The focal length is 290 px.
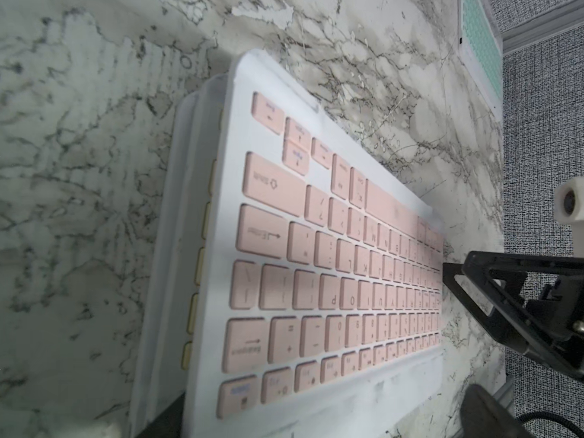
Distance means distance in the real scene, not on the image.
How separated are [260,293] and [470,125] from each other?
1.519 ft

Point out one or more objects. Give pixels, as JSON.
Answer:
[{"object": "yellow-keyed keypad", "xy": [200, 257]}]

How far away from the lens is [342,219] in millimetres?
130

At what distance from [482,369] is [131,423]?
0.478 meters

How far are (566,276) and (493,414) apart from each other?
0.453ft

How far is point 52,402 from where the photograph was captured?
10.2 centimetres

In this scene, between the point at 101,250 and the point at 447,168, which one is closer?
the point at 101,250

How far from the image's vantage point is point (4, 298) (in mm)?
98

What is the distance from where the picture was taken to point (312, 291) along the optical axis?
11.0 centimetres

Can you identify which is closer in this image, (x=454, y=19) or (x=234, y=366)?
(x=234, y=366)

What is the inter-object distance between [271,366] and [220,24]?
5.83 inches

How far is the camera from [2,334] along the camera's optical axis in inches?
3.81

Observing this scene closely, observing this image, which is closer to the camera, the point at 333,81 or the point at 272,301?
the point at 272,301

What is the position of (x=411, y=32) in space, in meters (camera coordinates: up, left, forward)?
(0.183, -0.127, 0.299)

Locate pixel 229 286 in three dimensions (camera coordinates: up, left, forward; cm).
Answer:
(-1.8, 1.7, 8.2)

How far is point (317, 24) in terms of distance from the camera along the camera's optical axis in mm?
200

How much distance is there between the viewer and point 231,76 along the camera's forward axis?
90mm

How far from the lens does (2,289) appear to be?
98mm
